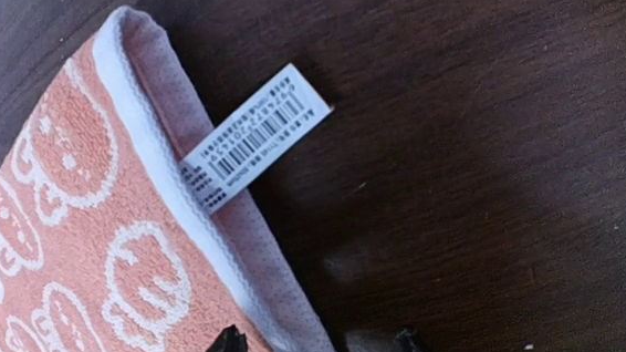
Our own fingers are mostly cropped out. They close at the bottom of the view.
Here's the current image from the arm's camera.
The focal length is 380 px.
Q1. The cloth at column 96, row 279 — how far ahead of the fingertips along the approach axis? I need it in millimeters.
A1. 25 millimeters.

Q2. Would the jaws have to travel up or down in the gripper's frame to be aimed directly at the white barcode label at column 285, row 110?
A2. Up.

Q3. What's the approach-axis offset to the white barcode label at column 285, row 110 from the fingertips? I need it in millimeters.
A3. 22 millimeters.

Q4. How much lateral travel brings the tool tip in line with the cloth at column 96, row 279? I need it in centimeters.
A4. 8.2 centimeters left.

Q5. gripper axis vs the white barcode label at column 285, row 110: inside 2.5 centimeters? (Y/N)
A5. N.

